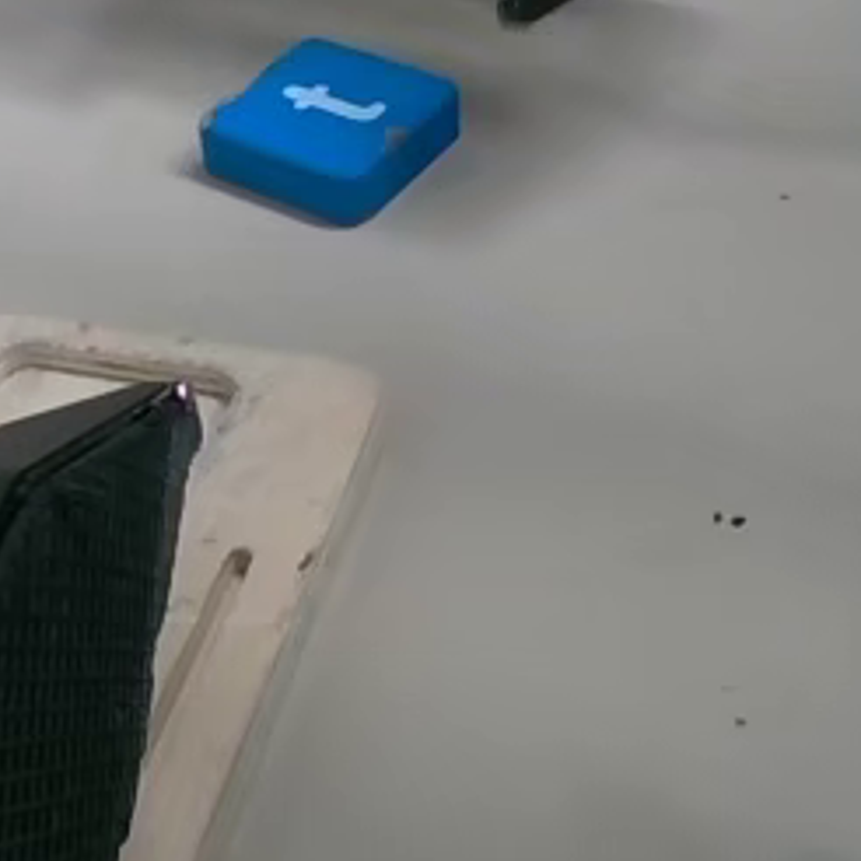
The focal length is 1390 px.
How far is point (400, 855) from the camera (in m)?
0.141
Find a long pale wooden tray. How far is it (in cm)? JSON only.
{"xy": [278, 474], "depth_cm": 17.2}
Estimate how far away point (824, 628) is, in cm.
16.2
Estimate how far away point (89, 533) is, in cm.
8.1
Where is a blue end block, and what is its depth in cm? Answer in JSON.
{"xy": [330, 131], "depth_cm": 21.4}
